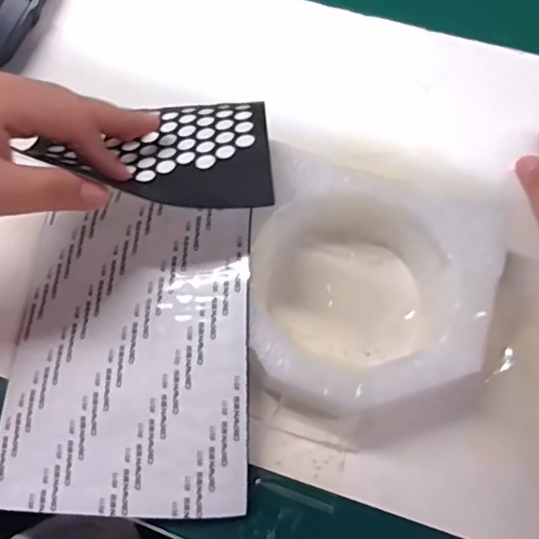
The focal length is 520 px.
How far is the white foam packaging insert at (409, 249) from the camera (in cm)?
29.6
